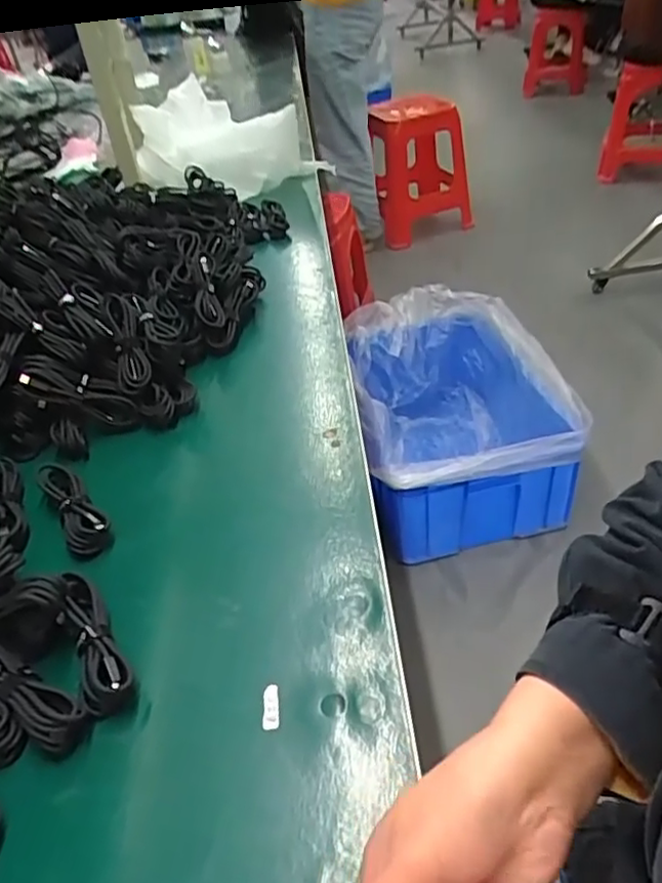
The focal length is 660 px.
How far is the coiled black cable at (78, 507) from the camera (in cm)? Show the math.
Opposite edges: (54, 464), (96, 557)
Physical size ≈ 8.7 cm
Apparent size = √((96 − 54)² + (557 − 464)²) = 102 px
Distance = focal length × physical size / apparent size = 660 × 8.7 / 102 = 56.3 cm
